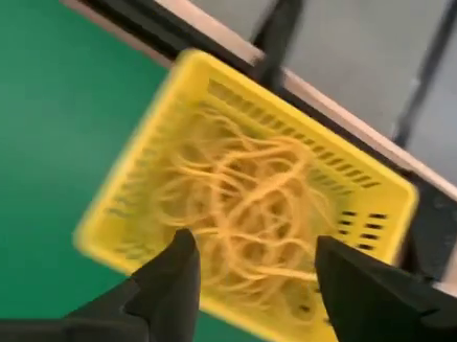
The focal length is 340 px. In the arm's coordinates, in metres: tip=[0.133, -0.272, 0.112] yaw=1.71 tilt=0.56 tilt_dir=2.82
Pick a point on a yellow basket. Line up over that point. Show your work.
Yellow basket: pixel (132, 226)
Where the gripper would land: (210, 242)
Error right in the image: about -0.042 m
Error up in the image: about 0.009 m
Image right, in the arm's axes = (cos(yaw), sin(yaw)) = (cos(1.71), sin(1.71)) = (-0.139, 0.990)
Image up, in the arm's axes = (-sin(yaw), cos(yaw)) = (-0.990, -0.139)
Move = error right * image right + error up * image up = -0.042 * (-0.139, 0.990) + 0.009 * (-0.990, -0.139) = (-0.003, -0.043) m
New position = tip + move = (0.133, -0.272) + (-0.003, -0.043) = (0.130, -0.315) m
Distance to move = sqrt((-0.003)^2 + (-0.043)^2) = 0.043 m
Lined up before the move (within 0.02 m)? 0.043 >= 0.02, so no
